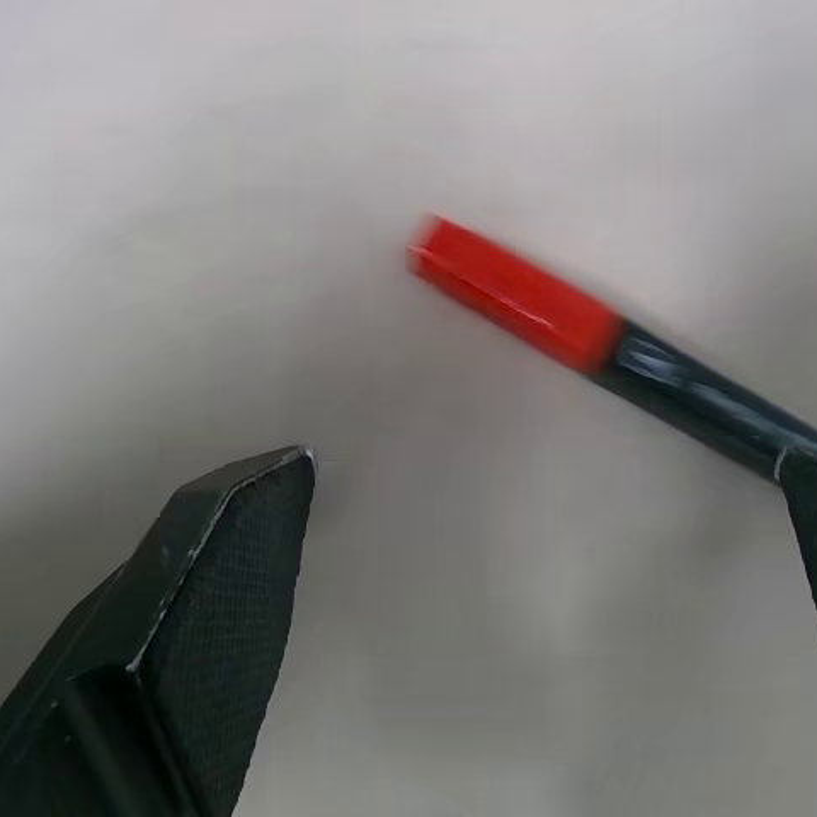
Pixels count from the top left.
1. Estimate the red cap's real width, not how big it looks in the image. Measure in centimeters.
1.2 cm
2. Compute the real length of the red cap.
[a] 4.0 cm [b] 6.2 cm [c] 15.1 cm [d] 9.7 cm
a
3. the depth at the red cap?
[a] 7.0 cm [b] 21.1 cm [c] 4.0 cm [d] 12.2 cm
d
